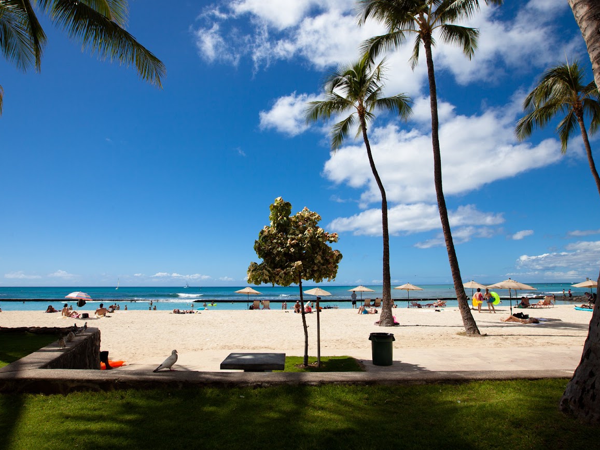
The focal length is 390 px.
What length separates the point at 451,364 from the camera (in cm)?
898

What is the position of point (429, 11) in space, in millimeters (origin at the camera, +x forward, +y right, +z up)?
(14330, 4622, 7719)

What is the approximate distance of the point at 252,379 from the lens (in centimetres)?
506

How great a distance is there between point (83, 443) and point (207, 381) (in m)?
1.64

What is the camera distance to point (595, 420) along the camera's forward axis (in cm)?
376

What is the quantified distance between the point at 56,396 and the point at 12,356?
322 centimetres

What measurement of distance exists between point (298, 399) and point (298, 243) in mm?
3456

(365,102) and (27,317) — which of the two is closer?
(365,102)

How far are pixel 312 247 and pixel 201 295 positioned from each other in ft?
235

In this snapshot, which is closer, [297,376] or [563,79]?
[297,376]

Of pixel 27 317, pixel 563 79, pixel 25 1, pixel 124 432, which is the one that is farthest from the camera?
pixel 27 317

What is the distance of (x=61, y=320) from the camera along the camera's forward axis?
24.4m

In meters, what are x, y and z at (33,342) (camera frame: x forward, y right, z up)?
(8.29, -5.83, -2.58)

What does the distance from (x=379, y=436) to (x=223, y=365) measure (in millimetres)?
3660

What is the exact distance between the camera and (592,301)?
89.3ft

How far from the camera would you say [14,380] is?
15.5 ft

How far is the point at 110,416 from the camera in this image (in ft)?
13.5

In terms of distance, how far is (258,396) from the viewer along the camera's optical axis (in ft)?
15.5

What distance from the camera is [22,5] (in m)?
10.2

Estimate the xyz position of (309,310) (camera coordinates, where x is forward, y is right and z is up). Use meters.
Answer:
(29.96, 0.62, -6.47)

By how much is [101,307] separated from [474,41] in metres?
27.4

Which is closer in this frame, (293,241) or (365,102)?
(293,241)

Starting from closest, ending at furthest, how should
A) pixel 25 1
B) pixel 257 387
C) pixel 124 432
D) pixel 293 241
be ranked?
pixel 124 432 → pixel 257 387 → pixel 293 241 → pixel 25 1
